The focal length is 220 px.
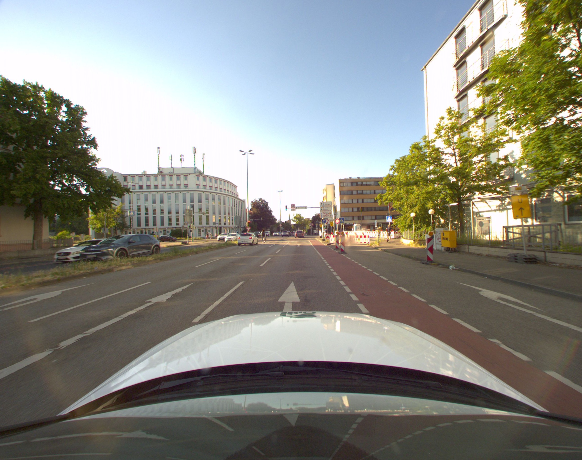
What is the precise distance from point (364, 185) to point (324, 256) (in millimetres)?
71400

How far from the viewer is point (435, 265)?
9608 millimetres

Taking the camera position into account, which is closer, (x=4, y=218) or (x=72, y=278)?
(x=72, y=278)

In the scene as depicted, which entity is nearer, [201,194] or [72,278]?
[72,278]

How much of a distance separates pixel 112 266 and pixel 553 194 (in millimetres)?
23232

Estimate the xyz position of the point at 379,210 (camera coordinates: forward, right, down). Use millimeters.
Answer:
(72433, 28102, -6064)

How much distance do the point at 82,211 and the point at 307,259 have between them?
25317 millimetres

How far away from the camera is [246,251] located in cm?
1799

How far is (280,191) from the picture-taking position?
69455mm

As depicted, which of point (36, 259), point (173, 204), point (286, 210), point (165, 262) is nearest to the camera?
point (165, 262)

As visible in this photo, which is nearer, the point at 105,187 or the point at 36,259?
the point at 36,259

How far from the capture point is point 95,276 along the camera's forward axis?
822 centimetres

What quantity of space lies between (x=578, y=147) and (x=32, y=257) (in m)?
32.9

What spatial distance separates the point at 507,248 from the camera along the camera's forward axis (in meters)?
9.64

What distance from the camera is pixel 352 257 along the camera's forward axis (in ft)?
40.5

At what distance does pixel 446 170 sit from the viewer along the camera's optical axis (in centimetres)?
1378

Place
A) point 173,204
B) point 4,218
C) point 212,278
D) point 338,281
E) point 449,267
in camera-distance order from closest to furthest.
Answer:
point 338,281, point 212,278, point 449,267, point 4,218, point 173,204

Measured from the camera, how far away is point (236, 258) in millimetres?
12816

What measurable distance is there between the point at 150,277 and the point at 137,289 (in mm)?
1761

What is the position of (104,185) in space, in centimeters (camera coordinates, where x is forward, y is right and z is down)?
(2256, -1972, -440)

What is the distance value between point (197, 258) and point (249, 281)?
8.22 metres

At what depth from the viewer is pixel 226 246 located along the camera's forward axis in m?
22.6

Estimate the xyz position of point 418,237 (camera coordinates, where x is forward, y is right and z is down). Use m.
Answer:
(19.13, 10.86, 0.76)
